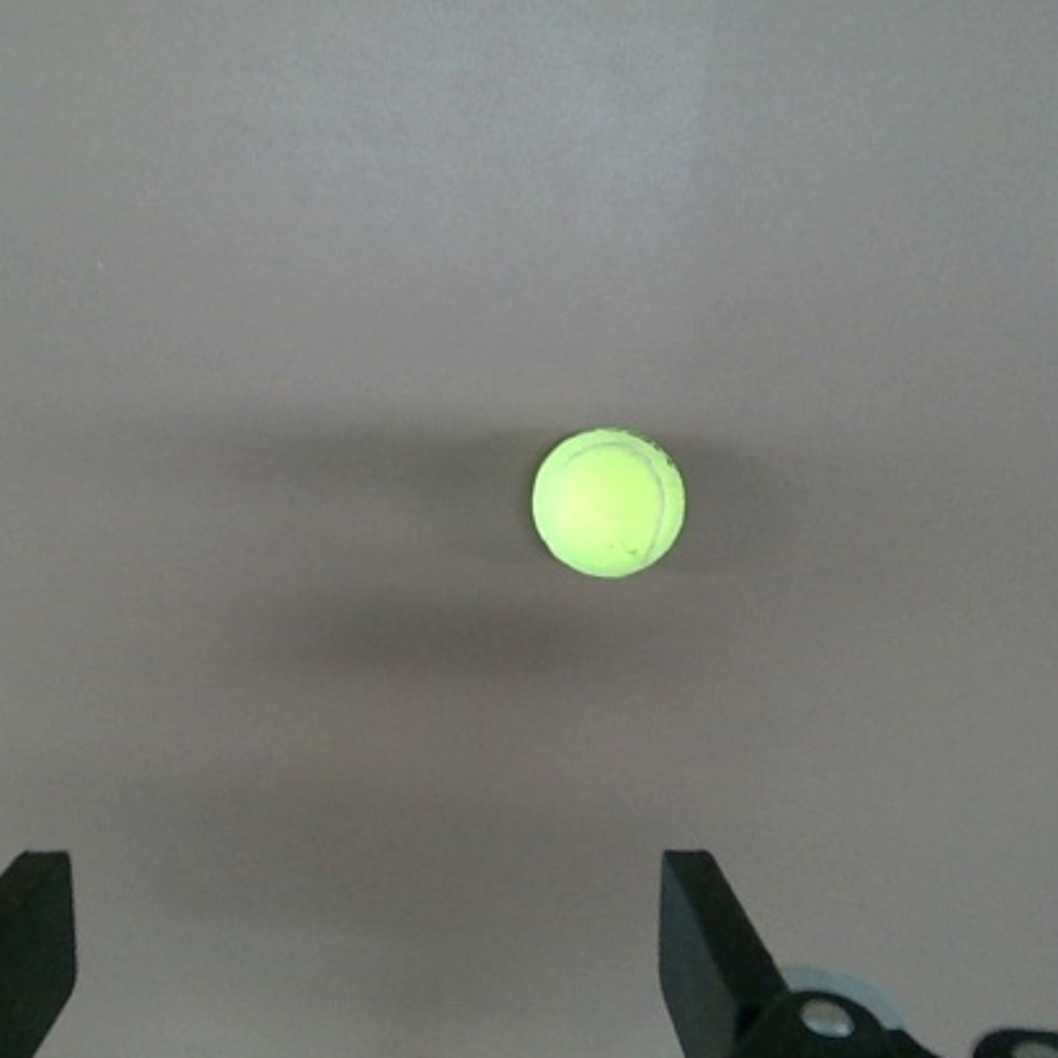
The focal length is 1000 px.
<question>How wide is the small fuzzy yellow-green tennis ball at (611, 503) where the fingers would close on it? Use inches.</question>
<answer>Approximately 2.5 inches.</answer>
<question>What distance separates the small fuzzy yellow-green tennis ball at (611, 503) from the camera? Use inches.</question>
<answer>Approximately 16.6 inches.</answer>
